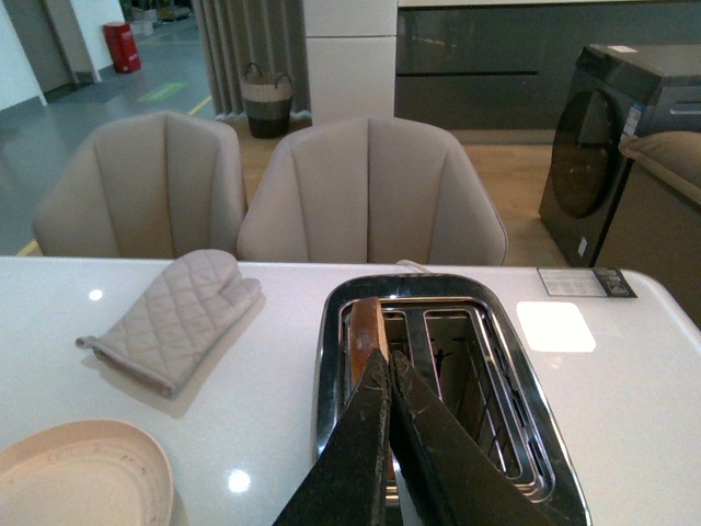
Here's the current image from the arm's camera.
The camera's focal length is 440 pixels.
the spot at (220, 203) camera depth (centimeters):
85.9
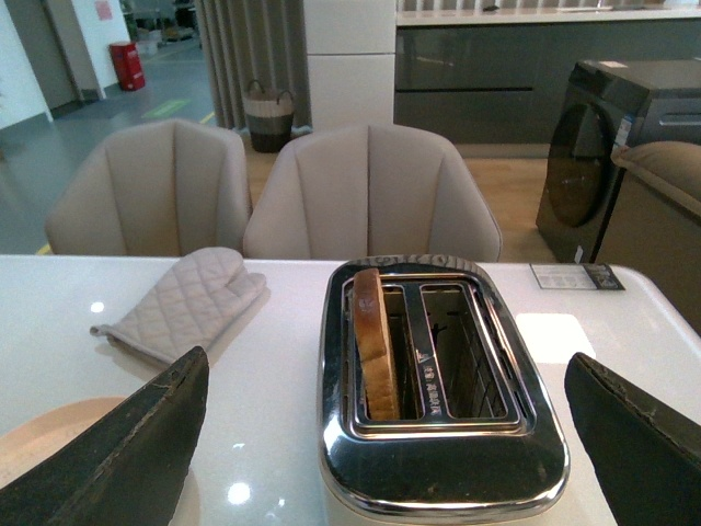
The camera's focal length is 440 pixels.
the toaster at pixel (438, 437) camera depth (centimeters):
25.5
